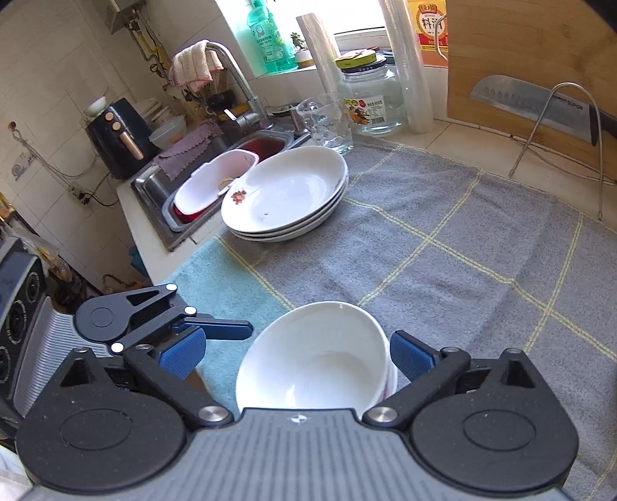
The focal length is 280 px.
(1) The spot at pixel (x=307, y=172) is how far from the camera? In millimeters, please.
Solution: 406 millimeters
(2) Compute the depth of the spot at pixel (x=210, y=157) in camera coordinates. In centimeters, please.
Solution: 96.2 centimeters
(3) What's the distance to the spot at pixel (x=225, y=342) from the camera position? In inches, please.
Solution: 11.5 inches
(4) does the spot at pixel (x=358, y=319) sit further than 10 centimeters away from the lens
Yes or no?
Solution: yes
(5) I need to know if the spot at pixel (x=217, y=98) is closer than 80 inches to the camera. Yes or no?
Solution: yes
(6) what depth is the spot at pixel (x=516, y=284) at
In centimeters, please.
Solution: 20.9 centimeters
